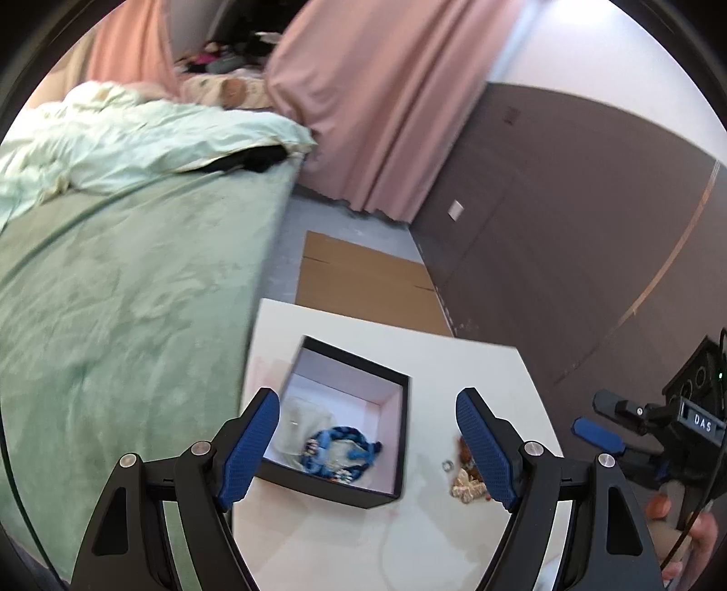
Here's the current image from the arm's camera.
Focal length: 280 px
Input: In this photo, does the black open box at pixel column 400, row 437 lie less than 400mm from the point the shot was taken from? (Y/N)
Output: Y
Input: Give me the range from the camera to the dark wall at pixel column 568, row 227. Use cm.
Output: 70.2cm
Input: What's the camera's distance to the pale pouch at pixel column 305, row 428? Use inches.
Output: 8.5in
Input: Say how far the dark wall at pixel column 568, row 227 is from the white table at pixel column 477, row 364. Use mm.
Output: 680mm
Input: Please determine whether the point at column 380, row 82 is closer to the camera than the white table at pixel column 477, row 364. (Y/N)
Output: N
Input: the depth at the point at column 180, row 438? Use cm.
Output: 17.8cm
